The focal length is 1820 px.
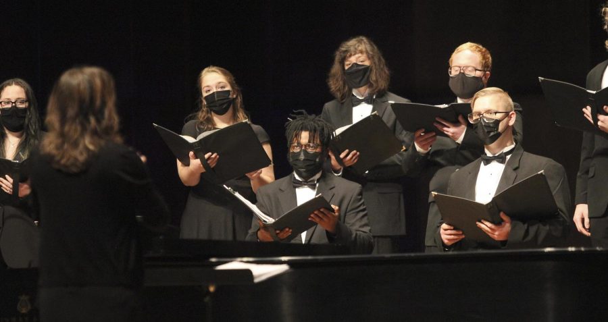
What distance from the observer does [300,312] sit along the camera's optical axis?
6.84 metres

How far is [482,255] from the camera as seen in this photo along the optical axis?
6590 mm

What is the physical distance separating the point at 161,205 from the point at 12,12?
25.4 feet

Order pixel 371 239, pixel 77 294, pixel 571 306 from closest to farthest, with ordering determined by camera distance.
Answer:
pixel 77 294 → pixel 571 306 → pixel 371 239

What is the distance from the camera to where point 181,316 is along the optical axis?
6.86 meters

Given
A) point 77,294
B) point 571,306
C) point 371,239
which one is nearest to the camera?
point 77,294

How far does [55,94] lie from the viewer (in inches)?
214

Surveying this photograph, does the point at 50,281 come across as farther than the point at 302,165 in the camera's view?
No

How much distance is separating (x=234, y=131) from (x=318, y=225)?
26.4 inches

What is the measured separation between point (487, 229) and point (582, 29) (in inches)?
175

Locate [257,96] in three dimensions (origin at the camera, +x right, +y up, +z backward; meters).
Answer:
(-0.37, 0.51, -14.23)

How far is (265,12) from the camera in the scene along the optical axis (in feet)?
46.4

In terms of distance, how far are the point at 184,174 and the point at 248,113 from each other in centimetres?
124

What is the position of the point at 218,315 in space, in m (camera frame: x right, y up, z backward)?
(-0.32, -0.59, -6.89)

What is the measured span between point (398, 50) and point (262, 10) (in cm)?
142

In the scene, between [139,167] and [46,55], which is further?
[46,55]

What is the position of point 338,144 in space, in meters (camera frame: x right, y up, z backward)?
(0.18, 0.08, -9.48)

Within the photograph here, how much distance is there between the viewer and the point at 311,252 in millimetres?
7445

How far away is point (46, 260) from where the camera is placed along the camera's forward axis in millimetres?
5426

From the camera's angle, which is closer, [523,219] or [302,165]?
[523,219]

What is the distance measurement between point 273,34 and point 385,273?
7.59 meters

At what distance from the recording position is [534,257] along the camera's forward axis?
658cm

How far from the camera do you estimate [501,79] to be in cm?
1240
